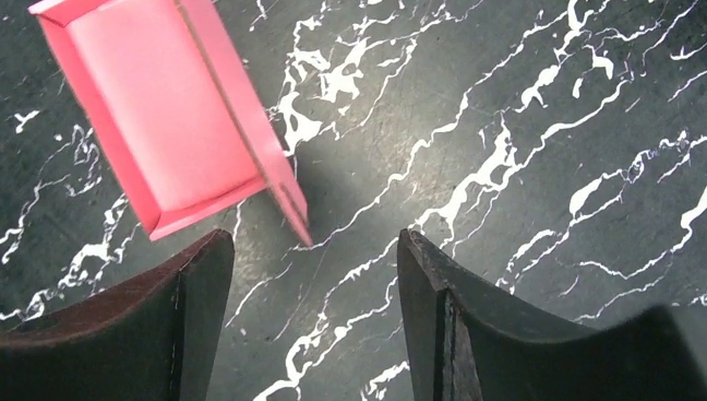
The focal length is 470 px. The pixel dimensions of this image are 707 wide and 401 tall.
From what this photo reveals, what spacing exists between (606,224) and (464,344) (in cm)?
25.5

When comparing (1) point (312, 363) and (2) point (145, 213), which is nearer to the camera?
(2) point (145, 213)

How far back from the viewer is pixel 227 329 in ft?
0.91

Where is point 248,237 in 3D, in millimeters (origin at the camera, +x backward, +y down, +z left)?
(-272, 21, 61)

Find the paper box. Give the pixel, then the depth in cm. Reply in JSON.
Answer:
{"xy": [162, 98], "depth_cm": 25.3}

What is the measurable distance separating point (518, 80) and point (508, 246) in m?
0.10

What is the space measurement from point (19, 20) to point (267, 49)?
0.13 meters

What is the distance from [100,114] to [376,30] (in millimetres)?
157

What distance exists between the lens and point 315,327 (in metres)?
0.28

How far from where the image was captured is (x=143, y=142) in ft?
0.84

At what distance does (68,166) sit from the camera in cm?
25.5

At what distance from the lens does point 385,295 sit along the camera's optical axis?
285 millimetres

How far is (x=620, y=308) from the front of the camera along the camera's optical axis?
0.30 m

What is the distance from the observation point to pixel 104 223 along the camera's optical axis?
0.26 m

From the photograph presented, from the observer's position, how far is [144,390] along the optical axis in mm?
79

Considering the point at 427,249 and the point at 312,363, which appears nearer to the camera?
the point at 427,249

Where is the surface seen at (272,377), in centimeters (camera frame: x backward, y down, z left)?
(-28.6, 10.6, 4.9)

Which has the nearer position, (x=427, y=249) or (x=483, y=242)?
(x=427, y=249)
